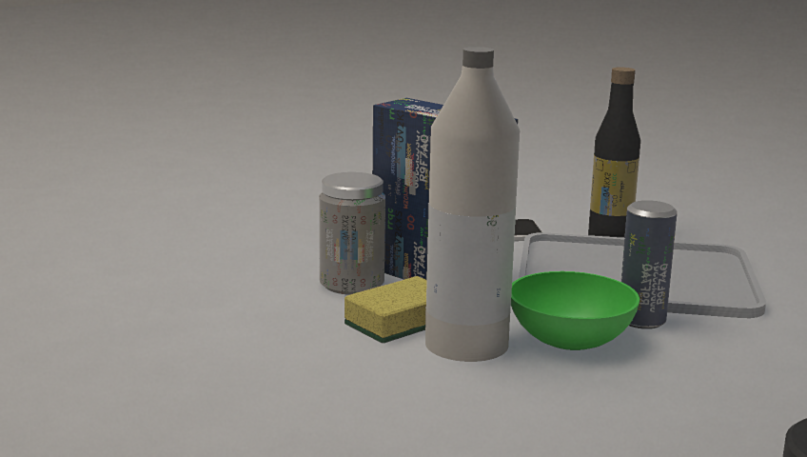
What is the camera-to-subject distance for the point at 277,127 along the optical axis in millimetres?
2117

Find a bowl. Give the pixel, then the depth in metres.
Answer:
[573, 303], 1.241 metres

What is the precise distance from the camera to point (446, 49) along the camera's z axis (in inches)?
119.17

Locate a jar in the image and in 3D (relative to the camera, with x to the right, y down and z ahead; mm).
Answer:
(351, 232), at (-59, 5, 1276)

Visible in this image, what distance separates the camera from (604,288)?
123.0cm

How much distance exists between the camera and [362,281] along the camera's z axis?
129.7cm

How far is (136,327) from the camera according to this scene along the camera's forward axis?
1.20m

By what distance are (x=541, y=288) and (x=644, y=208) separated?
14.4 centimetres

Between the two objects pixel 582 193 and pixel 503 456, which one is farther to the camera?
pixel 582 193

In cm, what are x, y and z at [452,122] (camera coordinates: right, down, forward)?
(4.7, -10.2, 107.6)

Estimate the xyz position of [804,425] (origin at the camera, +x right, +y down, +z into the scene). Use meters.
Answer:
(0.340, 0.167, 0.947)

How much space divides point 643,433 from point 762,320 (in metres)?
0.33

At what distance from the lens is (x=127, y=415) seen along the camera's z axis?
3.327 feet

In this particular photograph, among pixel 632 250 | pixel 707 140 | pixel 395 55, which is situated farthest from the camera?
pixel 395 55

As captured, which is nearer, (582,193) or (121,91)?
(582,193)

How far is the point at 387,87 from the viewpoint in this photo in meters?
2.51

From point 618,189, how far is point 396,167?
33.0cm

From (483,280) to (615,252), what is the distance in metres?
0.40

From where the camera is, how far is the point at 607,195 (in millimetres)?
1481
